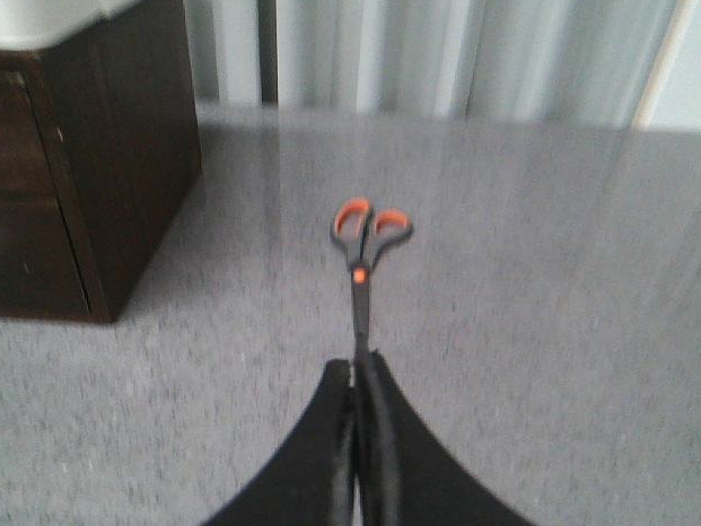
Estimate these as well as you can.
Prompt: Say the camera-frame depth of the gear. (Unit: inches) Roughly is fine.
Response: I don't see any gear in this image.

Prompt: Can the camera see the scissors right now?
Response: yes

